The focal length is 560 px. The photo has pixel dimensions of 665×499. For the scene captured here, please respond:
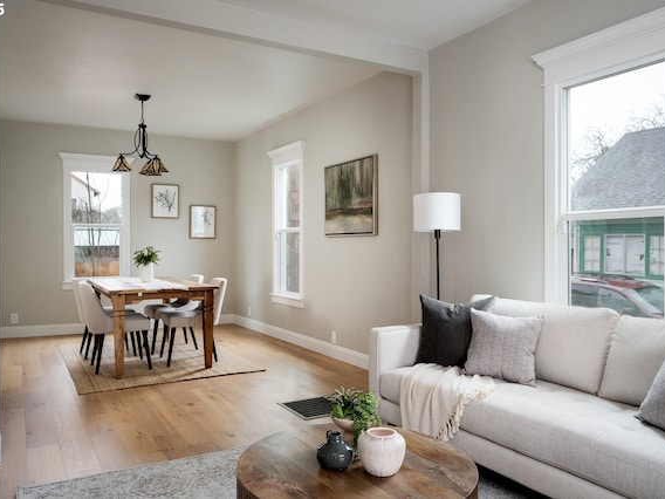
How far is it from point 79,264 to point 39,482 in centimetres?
508

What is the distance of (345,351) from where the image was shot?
218 inches

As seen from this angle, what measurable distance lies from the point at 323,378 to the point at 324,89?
2.82 meters

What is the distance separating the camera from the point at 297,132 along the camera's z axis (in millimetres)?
6476

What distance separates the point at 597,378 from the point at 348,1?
264 cm

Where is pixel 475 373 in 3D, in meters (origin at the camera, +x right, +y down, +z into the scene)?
(0.77, 0.67, 3.01)

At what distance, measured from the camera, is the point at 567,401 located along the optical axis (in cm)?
258

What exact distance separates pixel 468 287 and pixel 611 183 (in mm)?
1239

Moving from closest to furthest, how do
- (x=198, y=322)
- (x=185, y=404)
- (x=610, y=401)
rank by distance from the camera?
(x=610, y=401) → (x=185, y=404) → (x=198, y=322)

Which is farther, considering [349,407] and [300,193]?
[300,193]

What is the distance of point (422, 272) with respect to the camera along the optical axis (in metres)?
4.41

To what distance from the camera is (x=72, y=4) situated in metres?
3.14

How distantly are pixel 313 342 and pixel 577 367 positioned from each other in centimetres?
363

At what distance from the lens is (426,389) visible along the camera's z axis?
9.58ft

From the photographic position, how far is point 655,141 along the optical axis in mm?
2942

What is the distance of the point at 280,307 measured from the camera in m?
6.91

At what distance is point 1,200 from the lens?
6.93 m

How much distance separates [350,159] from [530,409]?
3.51 metres

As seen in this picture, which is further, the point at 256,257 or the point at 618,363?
the point at 256,257

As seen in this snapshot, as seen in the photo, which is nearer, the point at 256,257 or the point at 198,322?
the point at 198,322

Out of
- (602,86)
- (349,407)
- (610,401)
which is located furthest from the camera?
(602,86)

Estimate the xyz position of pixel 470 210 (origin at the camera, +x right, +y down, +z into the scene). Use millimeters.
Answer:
(989, -282, 4021)

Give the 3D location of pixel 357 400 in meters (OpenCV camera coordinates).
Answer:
(0.09, 0.55, 2.02)
